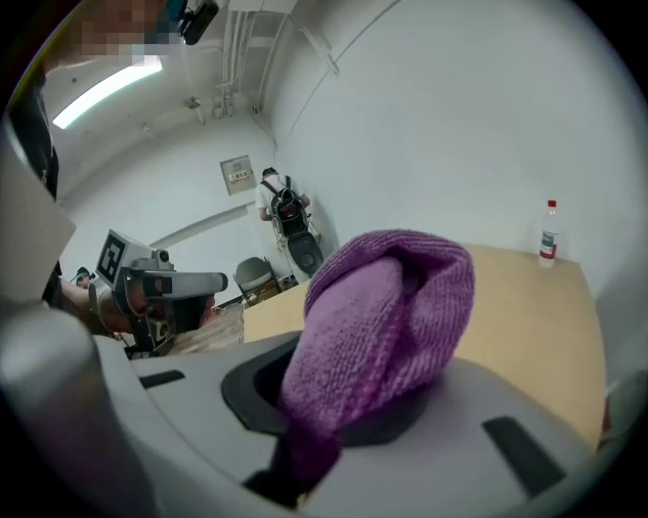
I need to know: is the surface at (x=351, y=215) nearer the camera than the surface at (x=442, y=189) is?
no
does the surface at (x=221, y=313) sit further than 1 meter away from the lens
yes
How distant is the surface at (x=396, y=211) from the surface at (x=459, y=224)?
approximately 0.39 meters
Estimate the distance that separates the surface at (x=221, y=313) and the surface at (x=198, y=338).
approximately 0.57 meters
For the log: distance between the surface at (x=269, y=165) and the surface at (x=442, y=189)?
approximately 2.48 meters
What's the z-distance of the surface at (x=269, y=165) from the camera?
approximately 2.19 meters
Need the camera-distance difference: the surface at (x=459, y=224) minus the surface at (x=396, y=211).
approximately -0.31 meters
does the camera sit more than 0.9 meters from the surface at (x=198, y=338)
yes
